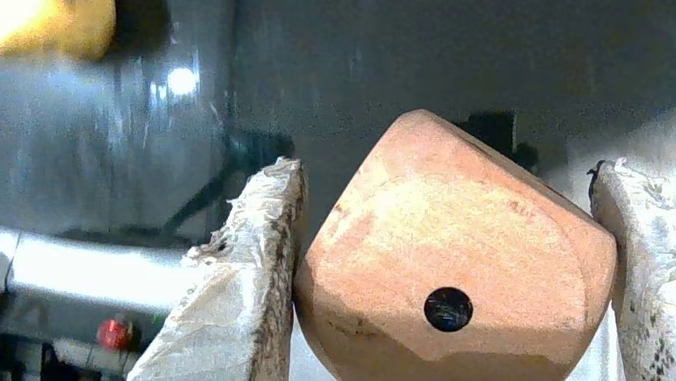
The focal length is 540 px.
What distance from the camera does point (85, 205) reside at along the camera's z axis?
29.4 centimetres

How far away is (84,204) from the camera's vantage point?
0.294 metres

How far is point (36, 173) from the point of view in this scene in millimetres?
301

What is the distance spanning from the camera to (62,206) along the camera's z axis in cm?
29.7

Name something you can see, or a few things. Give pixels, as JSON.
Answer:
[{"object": "tan die", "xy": [451, 275]}]
